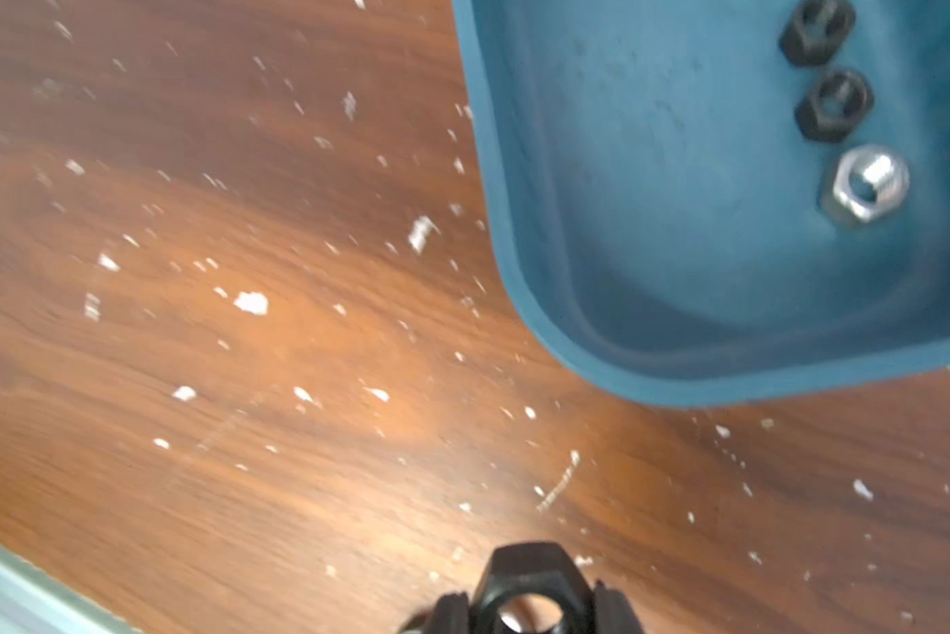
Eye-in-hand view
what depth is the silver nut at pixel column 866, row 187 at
Around 17.2 cm.

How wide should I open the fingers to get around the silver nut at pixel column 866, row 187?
It's about 2.8 cm across.

